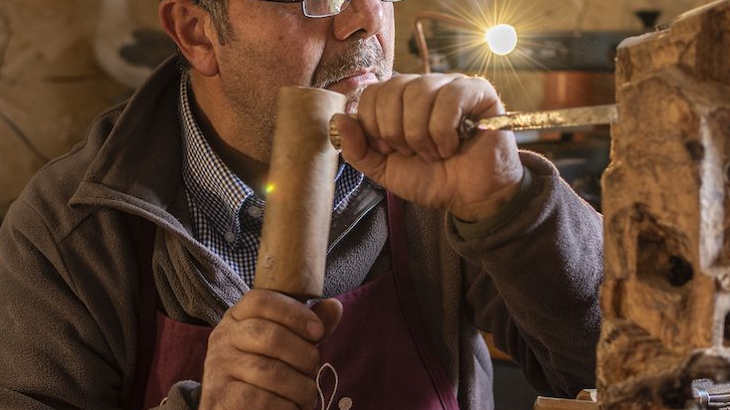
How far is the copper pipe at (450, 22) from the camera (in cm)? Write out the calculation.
Opposite edges: (413, 31), (476, 31)
Real span ~ 13.8 cm
Span in the image = 476 - 413 = 63 px
Focal length ~ 1280 px
Distance = focal length * real span / span in the image = 1280 * 13.8 / 63 = 280.4 cm
